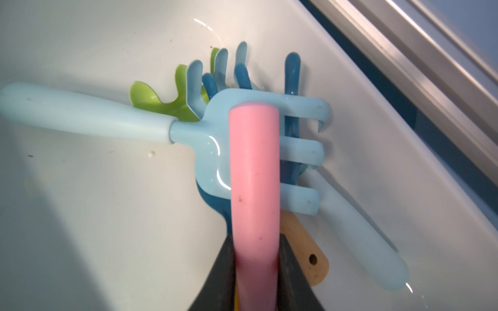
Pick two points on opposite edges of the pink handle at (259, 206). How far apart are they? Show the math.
Actual size ≈ 2.1 cm
Endpoints: (231, 207), (280, 206)
Size in the image = √((280 - 231)² + (207 - 206)²) = 49 px
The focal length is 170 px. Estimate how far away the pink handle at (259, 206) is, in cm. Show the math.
Distance = focal length · actual size / size in the image = 170 · 2.1 / 49 = 7.3 cm
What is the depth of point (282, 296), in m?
0.062
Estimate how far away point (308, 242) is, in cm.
10.7
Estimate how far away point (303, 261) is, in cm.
10.4
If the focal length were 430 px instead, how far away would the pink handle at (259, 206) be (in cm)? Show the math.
Distance = focal length · actual size / size in the image = 430 · 2.1 / 49 = 18.4 cm
